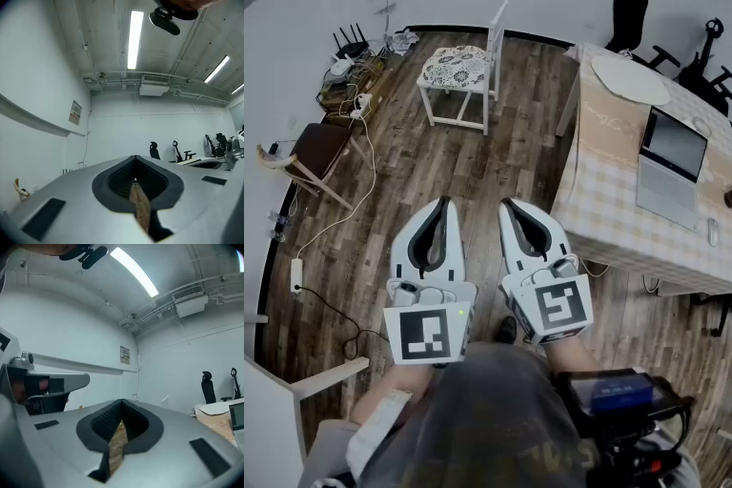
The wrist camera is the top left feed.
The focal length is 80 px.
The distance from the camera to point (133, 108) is 248.0 cm.
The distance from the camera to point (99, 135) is 228.1 cm.
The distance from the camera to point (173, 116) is 228.3 cm.
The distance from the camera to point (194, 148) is 186.8 cm.
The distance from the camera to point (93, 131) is 233.6 cm.
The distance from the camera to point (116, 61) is 169.9 cm.
